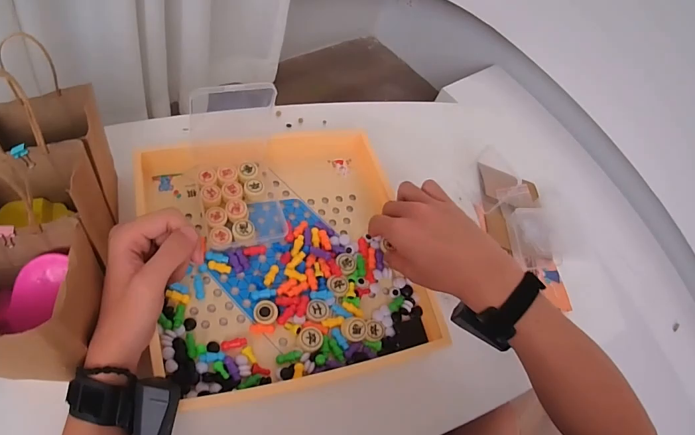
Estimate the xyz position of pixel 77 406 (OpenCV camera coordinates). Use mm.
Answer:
(-204, 146, 239)

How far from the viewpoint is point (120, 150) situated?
0.461 metres

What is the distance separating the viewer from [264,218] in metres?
0.466

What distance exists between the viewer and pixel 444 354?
0.405m

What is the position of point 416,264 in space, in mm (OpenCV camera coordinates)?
(66, 45, 387)

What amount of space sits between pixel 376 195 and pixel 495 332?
24.5 centimetres

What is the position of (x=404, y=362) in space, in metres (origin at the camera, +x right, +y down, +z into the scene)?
(0.061, 0.146, 0.396)

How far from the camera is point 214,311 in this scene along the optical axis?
389 mm

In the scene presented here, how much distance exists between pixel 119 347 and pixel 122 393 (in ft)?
0.133

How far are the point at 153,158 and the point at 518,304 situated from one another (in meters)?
0.432

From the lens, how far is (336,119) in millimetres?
584

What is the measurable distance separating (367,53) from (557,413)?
1.826 metres

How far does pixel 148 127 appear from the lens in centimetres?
48.6

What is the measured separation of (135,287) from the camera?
0.262m

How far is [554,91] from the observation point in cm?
147.7

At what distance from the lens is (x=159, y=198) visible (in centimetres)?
43.7

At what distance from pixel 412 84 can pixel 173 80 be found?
46.04 inches
